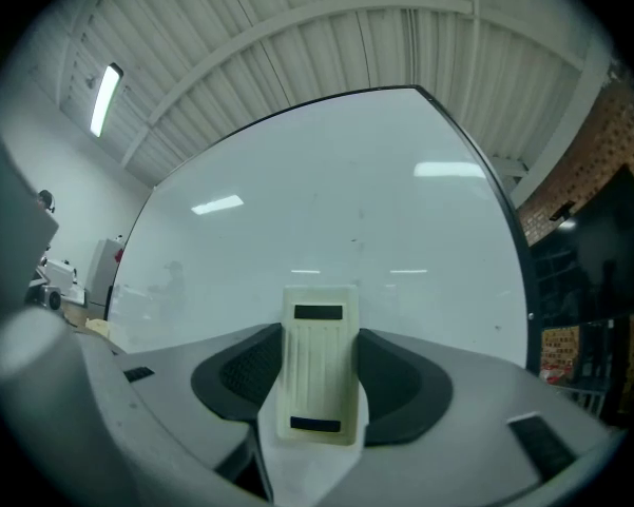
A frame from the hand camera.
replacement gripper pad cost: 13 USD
Input: The eraser @ (321,362) or point (236,198): which one is farther away from the camera?
Output: point (236,198)
Input: Measure the straight-line distance from point (236,198) to the eraser @ (321,362).
Output: 0.241 meters
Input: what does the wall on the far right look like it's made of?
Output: brick
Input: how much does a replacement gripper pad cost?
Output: 13 USD
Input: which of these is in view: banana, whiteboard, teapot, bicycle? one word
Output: whiteboard
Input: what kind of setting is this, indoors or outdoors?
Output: indoors, workshop-like room
